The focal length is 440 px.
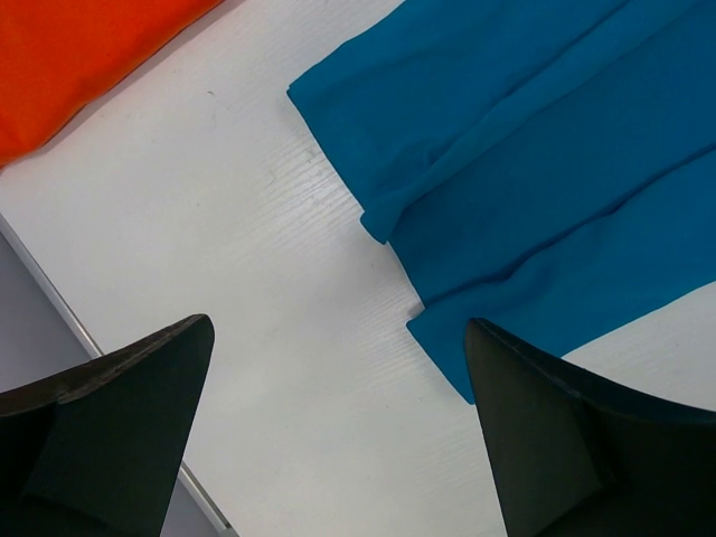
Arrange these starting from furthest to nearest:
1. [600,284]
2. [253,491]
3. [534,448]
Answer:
[253,491]
[600,284]
[534,448]

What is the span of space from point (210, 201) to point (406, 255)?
0.455 ft

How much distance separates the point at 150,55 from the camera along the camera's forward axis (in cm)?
27.3

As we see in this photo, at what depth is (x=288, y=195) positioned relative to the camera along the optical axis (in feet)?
0.950

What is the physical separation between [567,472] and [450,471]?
0.264 metres

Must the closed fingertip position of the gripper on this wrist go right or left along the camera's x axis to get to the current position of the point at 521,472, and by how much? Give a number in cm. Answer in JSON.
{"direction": "right", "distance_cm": 4.4}

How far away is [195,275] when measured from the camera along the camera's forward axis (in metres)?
0.316

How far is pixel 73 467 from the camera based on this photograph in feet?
0.254

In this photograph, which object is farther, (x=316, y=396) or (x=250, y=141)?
(x=316, y=396)

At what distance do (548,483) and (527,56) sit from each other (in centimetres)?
23.2

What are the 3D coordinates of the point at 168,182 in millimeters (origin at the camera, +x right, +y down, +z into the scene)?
(-128, -64, 302)

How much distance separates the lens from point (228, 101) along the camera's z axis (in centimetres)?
28.2

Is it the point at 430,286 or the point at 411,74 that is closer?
the point at 411,74

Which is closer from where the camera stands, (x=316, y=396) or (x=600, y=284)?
(x=600, y=284)

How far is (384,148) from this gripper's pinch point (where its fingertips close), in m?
0.149

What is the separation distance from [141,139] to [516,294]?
0.270m

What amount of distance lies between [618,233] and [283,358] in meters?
0.233

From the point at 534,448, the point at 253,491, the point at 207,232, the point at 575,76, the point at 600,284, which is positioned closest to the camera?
the point at 534,448

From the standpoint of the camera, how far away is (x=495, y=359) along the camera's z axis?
4.65 inches

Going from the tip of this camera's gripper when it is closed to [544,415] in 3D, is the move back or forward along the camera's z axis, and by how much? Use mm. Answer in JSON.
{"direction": "back", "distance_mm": 61}

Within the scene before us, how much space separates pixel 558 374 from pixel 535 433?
0.014 meters

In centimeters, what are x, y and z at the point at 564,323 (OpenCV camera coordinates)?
(13.2, 3.0, 27.2)

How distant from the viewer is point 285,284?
0.305 m

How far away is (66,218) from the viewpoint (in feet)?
1.061

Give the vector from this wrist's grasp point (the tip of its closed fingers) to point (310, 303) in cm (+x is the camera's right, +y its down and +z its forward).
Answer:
(-2.4, 0.3, 15.6)

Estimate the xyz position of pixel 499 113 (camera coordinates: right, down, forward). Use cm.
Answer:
(8.3, -9.2, 24.7)

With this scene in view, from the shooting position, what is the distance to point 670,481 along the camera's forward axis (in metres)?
0.055
